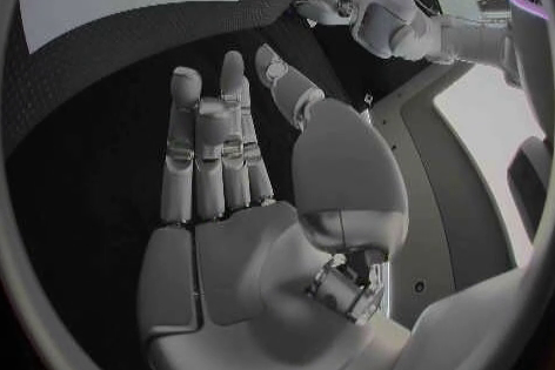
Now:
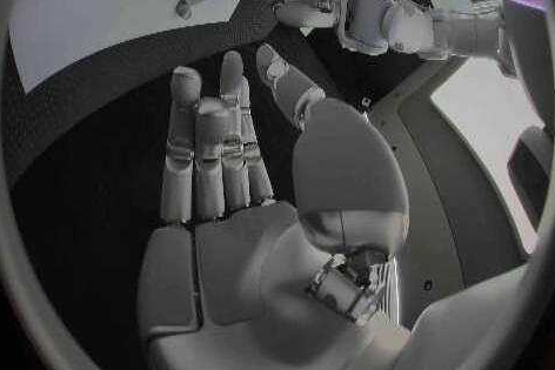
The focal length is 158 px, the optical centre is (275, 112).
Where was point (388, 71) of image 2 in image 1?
[393, 70]
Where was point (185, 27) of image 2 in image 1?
[195, 1]
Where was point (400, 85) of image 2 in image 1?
[403, 85]
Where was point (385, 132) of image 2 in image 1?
[385, 131]
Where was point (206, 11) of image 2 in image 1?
out of view
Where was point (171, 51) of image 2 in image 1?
[179, 24]
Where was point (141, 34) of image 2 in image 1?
[151, 3]
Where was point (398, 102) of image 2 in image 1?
[400, 102]
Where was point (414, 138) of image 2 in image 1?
[414, 139]
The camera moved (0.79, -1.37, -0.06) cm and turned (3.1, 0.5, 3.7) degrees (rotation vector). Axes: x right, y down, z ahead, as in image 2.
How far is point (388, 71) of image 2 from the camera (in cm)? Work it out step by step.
Match in image 1: (393, 70)
Lens distortion: too large to triangulate
Depth ~ 213.4 cm
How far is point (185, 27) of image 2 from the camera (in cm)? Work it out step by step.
Match in image 1: (195, 1)
Lens distortion: too large to triangulate
Depth ~ 24.8 cm
